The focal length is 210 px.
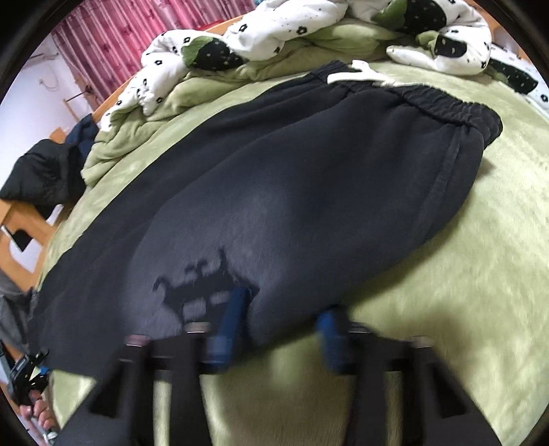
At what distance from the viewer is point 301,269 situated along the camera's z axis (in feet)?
0.352

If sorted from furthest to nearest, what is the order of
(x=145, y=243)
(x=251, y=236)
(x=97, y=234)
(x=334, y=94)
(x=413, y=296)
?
(x=97, y=234) → (x=334, y=94) → (x=145, y=243) → (x=251, y=236) → (x=413, y=296)

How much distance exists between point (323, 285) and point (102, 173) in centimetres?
85.9

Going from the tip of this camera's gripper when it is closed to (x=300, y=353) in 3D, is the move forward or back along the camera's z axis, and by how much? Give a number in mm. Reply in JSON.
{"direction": "back", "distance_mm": 28}

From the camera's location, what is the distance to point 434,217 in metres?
0.099

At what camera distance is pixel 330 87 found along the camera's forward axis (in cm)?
19.8

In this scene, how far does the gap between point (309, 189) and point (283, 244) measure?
38mm

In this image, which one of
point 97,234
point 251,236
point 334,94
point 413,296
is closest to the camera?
point 413,296

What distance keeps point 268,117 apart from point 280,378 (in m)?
0.259

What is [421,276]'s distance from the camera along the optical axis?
0.323 ft

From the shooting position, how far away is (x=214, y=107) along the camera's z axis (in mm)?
421

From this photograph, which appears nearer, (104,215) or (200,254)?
(200,254)

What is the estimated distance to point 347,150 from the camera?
0.431 ft

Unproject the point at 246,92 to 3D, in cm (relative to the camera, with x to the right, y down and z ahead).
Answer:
(-7.4, -33.2, 41.3)

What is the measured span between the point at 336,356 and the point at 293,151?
0.127 meters

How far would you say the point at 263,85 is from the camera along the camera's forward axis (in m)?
0.408

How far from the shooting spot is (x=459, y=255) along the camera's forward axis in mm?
93

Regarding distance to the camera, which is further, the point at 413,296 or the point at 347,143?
the point at 347,143

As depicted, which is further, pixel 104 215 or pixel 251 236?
pixel 104 215

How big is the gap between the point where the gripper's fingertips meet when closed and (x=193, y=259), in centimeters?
6.0

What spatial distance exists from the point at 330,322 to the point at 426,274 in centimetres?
6.4

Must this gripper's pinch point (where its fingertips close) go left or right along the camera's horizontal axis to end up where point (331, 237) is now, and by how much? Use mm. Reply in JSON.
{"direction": "right", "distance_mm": 28}

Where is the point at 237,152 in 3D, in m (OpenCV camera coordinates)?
(-0.033, -0.065, 0.159)

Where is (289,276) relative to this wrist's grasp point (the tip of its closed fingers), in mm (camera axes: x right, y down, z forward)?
(5, -14, -22)

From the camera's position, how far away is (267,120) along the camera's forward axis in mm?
231

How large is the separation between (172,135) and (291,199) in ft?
1.457

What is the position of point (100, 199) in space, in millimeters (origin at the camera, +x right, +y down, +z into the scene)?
(-483, -92, 414)
